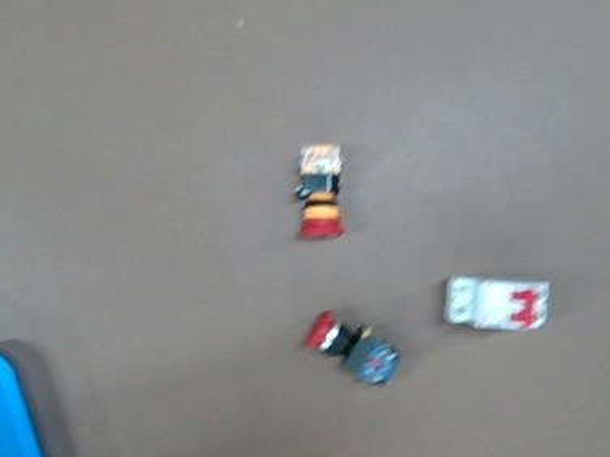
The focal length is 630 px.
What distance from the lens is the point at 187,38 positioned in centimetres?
57.8

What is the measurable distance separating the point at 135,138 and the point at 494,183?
324 millimetres

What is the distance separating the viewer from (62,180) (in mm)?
583

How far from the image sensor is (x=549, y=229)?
1.828 ft

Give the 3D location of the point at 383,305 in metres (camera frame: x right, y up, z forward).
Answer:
(0.071, -0.070, 0.565)

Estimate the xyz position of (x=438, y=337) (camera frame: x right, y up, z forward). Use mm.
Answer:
(121, -100, 561)

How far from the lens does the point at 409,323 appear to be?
1.847 feet

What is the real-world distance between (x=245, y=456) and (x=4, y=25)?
45.2 cm

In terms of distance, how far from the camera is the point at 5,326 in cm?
58.3

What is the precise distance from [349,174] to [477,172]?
0.11m

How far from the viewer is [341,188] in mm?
568

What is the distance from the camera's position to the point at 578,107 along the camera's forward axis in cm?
55.8

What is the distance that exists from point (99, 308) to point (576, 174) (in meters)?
0.45

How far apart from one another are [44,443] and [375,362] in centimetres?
32.3

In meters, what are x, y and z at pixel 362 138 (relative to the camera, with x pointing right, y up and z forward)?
(0.051, 0.079, 0.568)

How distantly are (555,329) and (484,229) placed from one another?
0.11 metres

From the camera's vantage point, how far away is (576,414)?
0.55 meters

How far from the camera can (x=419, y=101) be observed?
0.57 m
